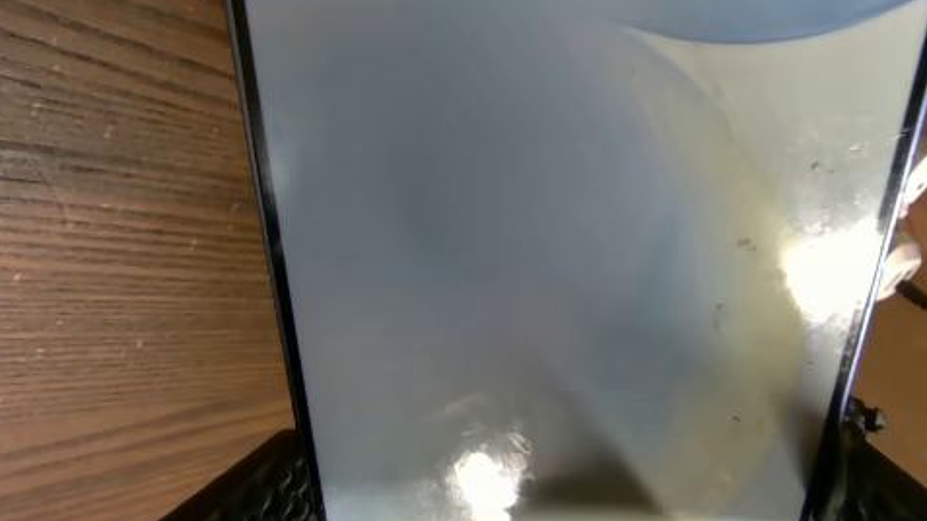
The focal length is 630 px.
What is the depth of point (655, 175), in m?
0.073
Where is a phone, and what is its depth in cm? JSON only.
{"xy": [587, 86], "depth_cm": 6.9}
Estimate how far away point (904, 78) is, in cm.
6.8
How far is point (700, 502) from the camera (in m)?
0.092
